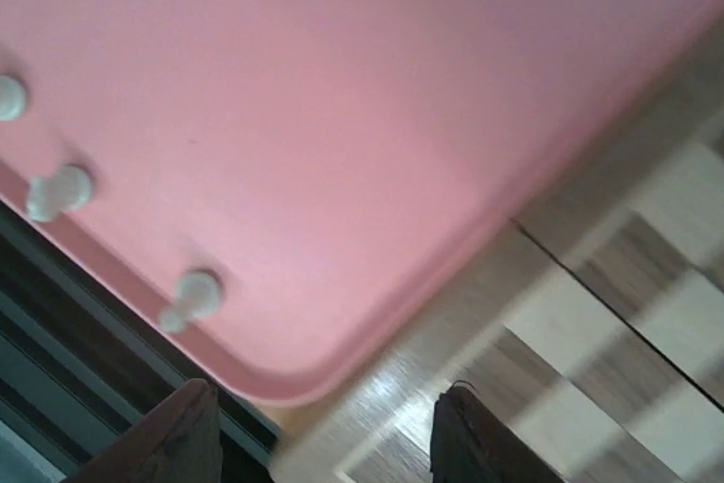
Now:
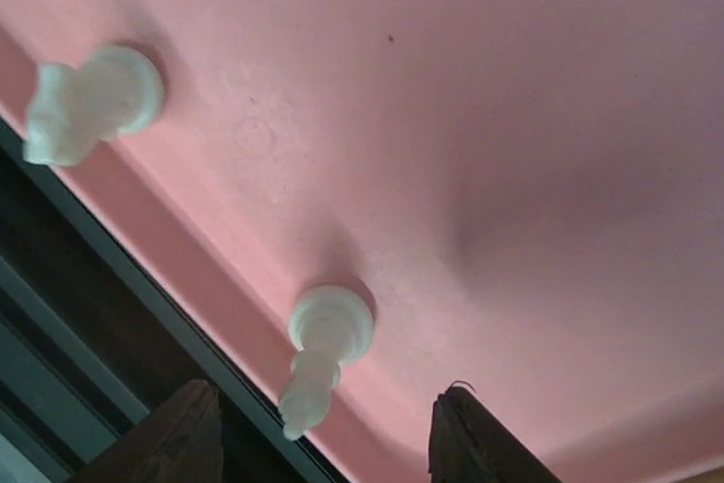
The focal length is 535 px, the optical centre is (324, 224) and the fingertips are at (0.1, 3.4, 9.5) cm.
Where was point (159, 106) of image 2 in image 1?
[91, 193]
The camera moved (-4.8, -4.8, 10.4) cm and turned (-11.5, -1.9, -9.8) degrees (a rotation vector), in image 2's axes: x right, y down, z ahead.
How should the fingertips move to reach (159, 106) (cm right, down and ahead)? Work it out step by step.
In image 1: (91, 193)
Lens distortion: small
With the camera's turn undone = (91, 193) rotated by (11.5, 1.9, 9.8) degrees = (121, 45)
Disparity in y = 45 - 106 = -61 px
Pixels from centre = 45 - 224 = -179 px
Depth = (focal length × move down - pixels from centre × move ahead) / disparity = (535 × (-4.8) - (-179) × 10.4) / (-61) = (-2568 - (-1861.6)) / (-61) = -706.4 / (-61) = 11.6 cm
Right of the camera = (x - centre x) × depth / focal length = (159 - 324) × 11.6 / 535 = -3.6 cm
Down from the camera = (y - centre y) × depth / focal length = (106 - 224) × 11.6 / 535 = -2.6 cm
From the fingertips = (right, down, depth) - fingertips = (-3.6, -2.6, 11.6) - (0.1, 3.4, 9.5) = (-3.7, -6.0, 2.1) cm
Is that point where the fingertips would close? no
